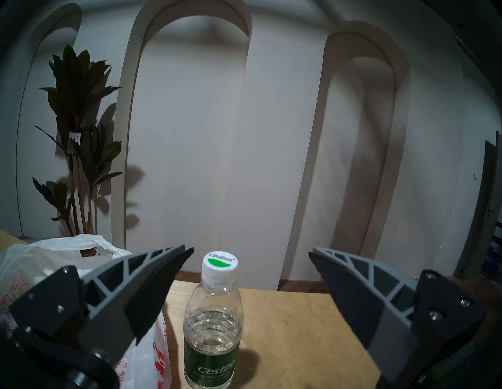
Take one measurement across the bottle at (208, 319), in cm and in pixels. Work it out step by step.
Physical size ≈ 5.7 cm
Endpoints: (183, 319), (243, 319)
Size in the image = 243 − 183 = 60 px
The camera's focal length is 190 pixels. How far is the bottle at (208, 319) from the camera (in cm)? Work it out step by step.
Depth = focal length × physical size ÷ size in the image = 190 × 5.7 ÷ 60 = 18.1 cm
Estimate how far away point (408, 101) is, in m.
1.279
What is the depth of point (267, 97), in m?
1.191
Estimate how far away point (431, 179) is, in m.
1.397
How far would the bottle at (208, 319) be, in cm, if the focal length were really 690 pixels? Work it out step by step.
Depth = focal length × physical size ÷ size in the image = 690 × 5.7 ÷ 60 = 65.5 cm
